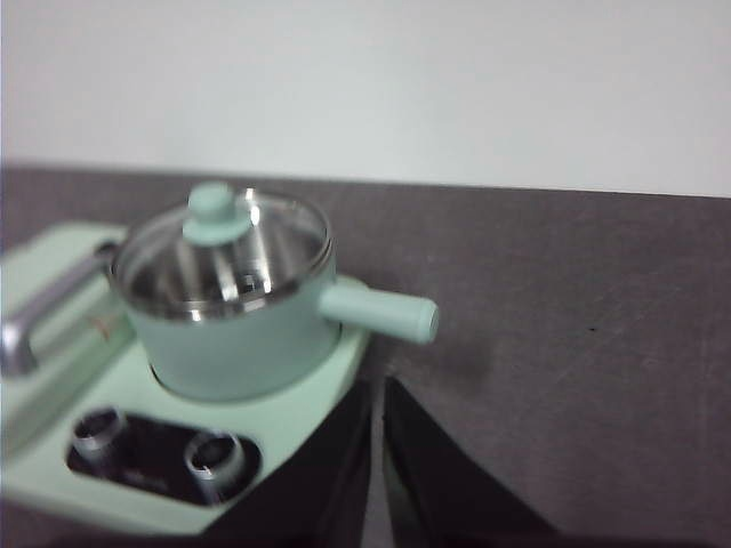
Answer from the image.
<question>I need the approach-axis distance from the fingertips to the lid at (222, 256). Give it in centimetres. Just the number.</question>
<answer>24.1</answer>
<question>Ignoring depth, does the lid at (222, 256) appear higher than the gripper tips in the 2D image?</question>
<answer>yes</answer>
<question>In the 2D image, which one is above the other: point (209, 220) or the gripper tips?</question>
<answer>point (209, 220)</answer>
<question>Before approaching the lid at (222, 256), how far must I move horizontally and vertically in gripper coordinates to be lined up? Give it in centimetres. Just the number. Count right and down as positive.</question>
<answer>[-10.9, 5.0]</answer>
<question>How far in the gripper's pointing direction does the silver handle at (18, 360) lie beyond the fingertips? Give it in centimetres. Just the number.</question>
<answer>19.7</answer>
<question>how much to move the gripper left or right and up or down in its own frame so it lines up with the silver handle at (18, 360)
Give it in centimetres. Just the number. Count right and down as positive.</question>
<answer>[-23.8, 10.8]</answer>
